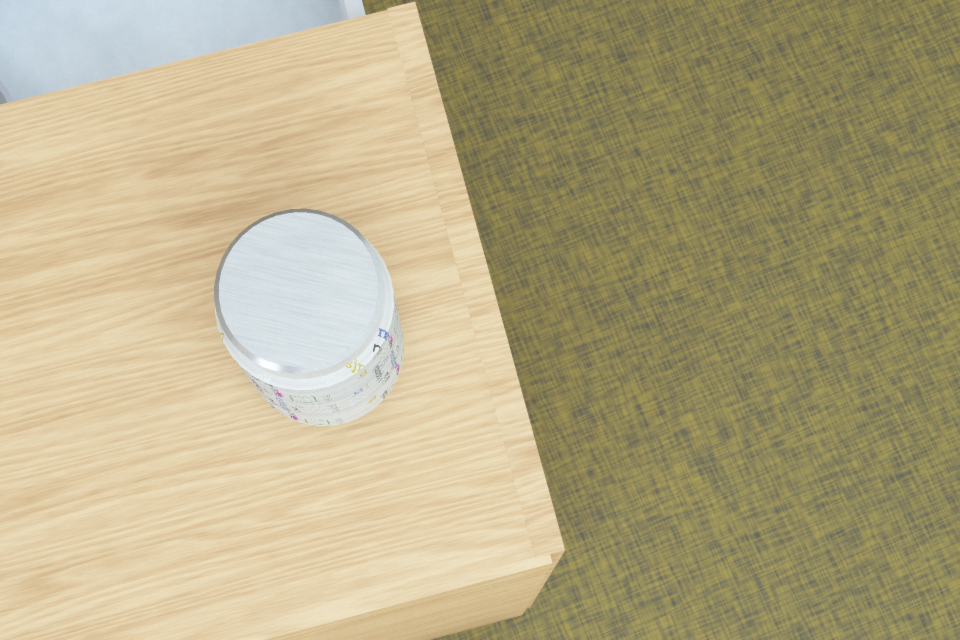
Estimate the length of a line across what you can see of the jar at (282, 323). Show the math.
True size ≈ 6.4 cm
Opposite edges: (221, 337), (394, 299)
Size in pixels = √((394 − 221)² + (337 − 299)²) = 177 px
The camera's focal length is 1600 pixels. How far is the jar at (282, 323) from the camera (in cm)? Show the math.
Distance = focal length × true size ÷ size in pixels = 1600 × 6.4 ÷ 177 = 57.9 cm
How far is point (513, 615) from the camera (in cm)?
106.3
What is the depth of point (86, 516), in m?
0.645
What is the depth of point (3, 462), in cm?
65.0
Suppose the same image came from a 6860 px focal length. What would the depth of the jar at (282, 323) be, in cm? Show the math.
Distance = focal length × true size ÷ size in pixels = 6860 × 6.4 ÷ 177 = 248.0 cm
